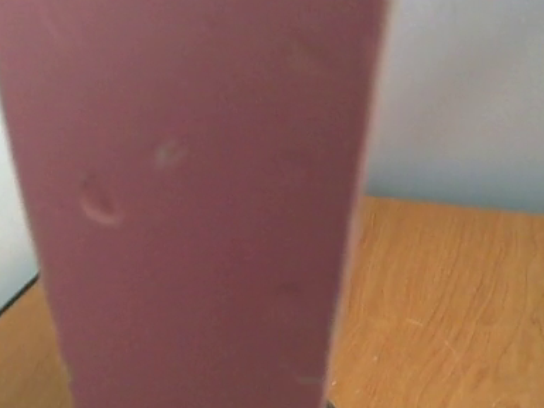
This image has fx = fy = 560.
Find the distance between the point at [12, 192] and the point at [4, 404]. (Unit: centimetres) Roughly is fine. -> 29 centimetres
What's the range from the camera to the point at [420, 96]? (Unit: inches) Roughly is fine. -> 28 inches
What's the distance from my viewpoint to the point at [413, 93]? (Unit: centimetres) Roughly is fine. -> 72 centimetres
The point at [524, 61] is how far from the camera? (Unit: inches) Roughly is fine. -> 26 inches
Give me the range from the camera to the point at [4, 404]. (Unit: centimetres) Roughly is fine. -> 54 centimetres
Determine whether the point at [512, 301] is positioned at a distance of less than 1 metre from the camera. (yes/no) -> Yes
